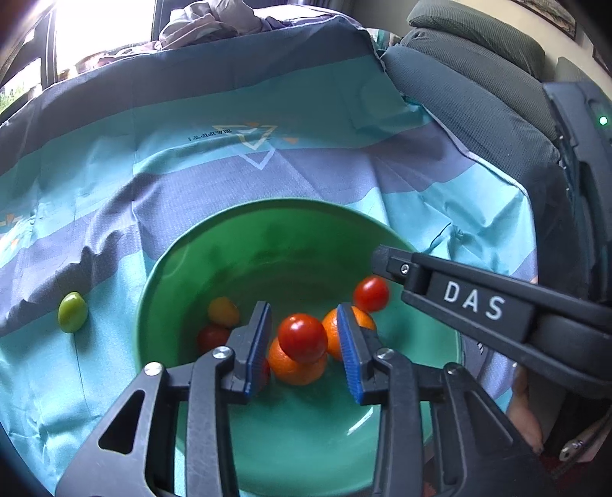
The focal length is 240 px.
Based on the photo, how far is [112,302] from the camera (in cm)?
16.5

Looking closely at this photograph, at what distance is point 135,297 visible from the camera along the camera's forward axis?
6.04 inches

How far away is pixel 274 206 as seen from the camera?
0.19 meters

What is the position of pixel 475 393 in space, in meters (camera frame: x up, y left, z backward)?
(-0.044, -0.052, -0.048)

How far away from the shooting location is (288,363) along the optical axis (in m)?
0.14

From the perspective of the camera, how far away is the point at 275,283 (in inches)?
8.57

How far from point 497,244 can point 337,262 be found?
1.229 feet

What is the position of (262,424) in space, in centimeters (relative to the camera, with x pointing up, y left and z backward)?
(-12.9, 3.3, -13.6)

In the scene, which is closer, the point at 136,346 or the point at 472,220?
the point at 136,346

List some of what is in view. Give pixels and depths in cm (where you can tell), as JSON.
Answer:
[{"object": "grey cushion", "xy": [477, 84]}, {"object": "green tomato", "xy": [72, 312]}, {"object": "green bowl", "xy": [179, 267], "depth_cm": 14.7}]

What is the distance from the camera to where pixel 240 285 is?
8.08 inches

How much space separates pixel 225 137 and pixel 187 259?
0.31 m

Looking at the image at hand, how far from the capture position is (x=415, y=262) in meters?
0.07

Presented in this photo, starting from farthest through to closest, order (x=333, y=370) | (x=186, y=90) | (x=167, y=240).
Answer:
(x=186, y=90) → (x=167, y=240) → (x=333, y=370)

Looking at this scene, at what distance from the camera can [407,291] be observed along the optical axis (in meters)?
0.07

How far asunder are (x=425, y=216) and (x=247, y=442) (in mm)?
399

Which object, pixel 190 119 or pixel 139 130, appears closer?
pixel 139 130

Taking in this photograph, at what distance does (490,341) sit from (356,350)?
0.160 ft
